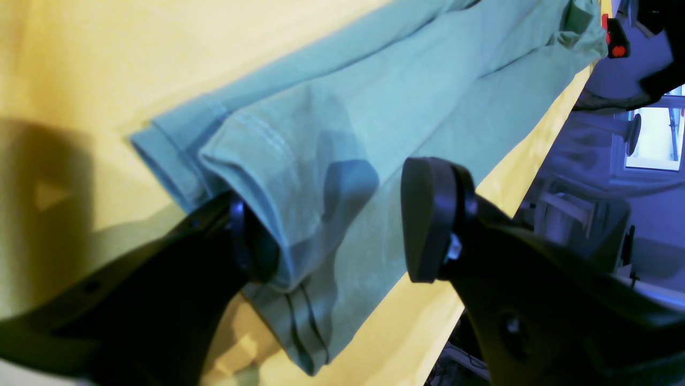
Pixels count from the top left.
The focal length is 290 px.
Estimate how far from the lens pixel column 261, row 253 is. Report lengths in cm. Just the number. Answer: 9.1
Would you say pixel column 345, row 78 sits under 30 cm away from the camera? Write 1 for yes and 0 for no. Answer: 1
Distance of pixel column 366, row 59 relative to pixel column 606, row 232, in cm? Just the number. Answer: 257.0
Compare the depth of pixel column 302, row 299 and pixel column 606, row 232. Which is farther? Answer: pixel column 606, row 232
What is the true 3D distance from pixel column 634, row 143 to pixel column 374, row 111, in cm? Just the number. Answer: 176.1
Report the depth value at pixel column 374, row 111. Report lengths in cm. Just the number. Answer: 15.0
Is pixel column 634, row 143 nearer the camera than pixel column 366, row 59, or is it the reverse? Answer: pixel column 366, row 59
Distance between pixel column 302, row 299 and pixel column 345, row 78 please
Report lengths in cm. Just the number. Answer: 10.6
